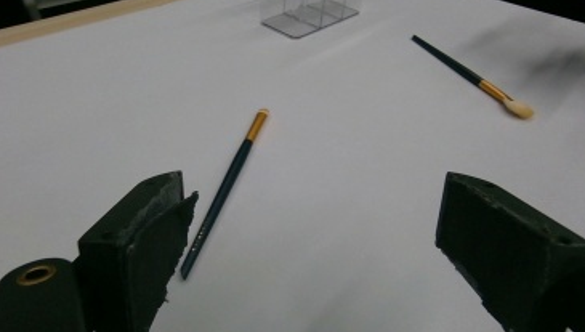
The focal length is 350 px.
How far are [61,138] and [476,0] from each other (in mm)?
560

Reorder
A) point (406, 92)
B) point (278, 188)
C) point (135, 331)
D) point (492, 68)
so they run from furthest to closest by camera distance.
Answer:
point (492, 68) > point (406, 92) > point (278, 188) > point (135, 331)

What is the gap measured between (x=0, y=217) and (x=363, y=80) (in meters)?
0.298

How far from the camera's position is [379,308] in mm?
180

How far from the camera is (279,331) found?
167 mm

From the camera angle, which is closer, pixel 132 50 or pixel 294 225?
pixel 294 225

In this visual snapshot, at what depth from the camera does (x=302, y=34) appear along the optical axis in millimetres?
394

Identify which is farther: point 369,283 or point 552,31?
point 552,31

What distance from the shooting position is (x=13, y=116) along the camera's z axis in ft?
0.854

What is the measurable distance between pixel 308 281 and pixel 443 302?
0.072 meters

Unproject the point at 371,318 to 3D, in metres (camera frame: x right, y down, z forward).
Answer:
(0.040, 0.077, 0.176)

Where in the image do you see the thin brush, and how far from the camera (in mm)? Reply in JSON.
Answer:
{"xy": [223, 194], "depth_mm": 218}

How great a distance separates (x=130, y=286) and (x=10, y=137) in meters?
0.254

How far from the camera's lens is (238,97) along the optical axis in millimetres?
301

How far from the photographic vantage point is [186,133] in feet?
0.860

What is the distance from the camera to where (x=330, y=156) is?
10.16 inches

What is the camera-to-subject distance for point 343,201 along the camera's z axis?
22.9cm

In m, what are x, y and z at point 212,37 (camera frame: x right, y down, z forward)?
(-0.087, -0.139, 0.375)
